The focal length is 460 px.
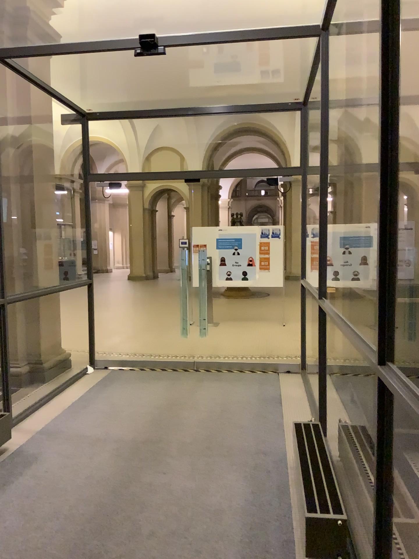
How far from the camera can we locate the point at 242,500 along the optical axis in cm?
286

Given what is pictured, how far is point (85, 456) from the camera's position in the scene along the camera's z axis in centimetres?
347

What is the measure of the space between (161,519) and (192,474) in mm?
538

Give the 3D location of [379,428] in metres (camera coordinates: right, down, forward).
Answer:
(0.65, 0.59, 1.77)

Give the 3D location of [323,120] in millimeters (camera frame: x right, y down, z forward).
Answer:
(882, -1182, 3576)

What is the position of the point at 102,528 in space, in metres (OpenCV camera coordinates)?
(-0.59, 1.43, 2.60)

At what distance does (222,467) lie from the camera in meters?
3.27

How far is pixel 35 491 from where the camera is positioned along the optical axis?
2996 millimetres

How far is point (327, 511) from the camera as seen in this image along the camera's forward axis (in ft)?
7.56

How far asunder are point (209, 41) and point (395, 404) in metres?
3.14

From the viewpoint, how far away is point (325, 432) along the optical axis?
3152mm

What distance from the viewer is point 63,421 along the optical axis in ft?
13.5

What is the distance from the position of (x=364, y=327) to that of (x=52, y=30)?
3.15 m

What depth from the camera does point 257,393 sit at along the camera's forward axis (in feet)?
15.9

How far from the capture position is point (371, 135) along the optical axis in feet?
16.4
